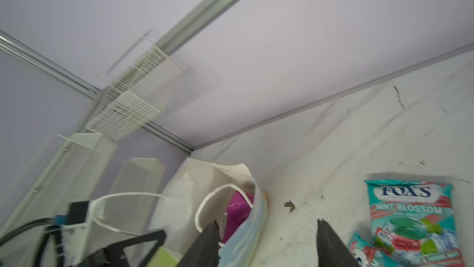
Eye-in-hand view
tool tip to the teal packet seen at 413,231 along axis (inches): 5.9
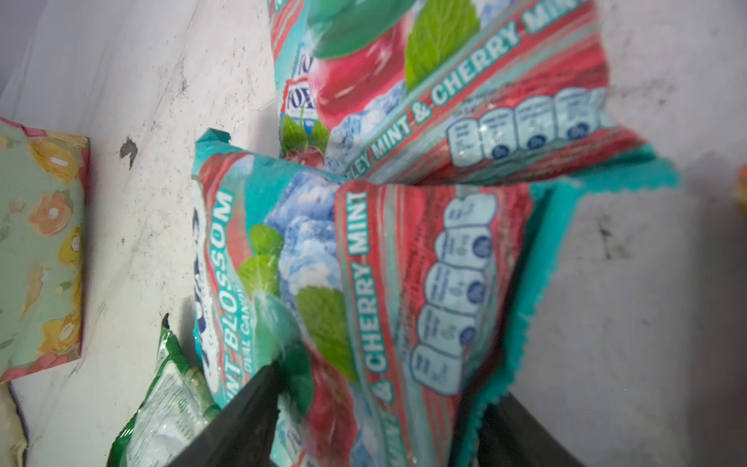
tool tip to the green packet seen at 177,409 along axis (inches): 0.9
